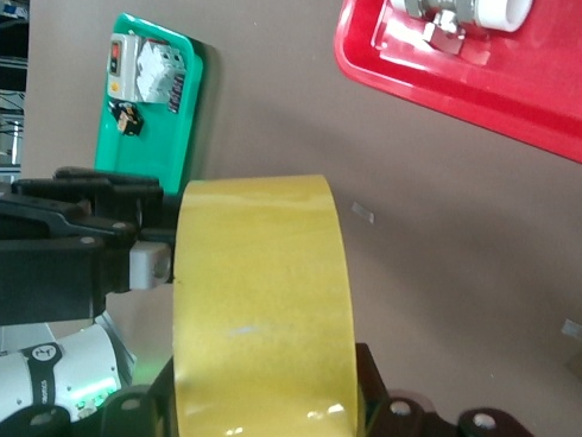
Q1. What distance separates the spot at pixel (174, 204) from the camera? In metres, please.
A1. 0.264

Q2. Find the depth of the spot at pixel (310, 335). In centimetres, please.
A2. 12.4

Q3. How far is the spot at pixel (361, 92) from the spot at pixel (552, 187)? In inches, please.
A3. 7.7

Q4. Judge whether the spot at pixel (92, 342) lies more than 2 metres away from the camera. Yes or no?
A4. No

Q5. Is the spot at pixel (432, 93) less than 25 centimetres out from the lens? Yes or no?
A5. No

